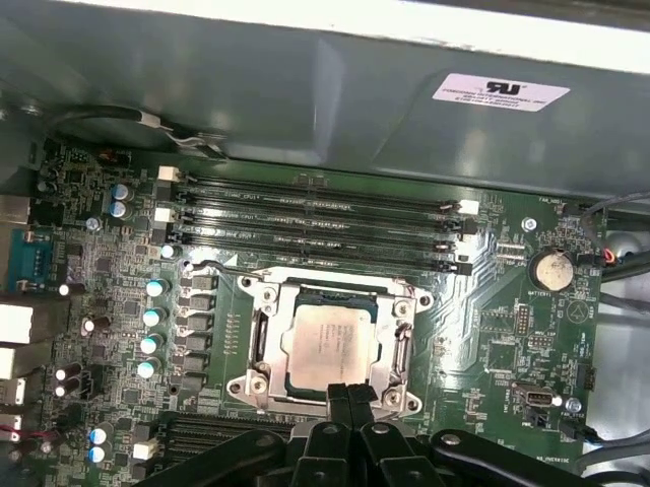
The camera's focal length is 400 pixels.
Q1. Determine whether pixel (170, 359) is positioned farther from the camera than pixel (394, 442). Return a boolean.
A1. true

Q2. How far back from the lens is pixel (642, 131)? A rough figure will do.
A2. 119 millimeters

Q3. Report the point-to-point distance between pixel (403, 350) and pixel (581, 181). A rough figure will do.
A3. 116 millimeters

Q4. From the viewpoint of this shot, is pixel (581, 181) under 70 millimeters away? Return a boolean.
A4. false

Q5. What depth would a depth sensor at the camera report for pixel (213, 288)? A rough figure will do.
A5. 207 millimeters

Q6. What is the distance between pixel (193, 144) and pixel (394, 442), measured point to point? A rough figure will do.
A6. 157 millimeters

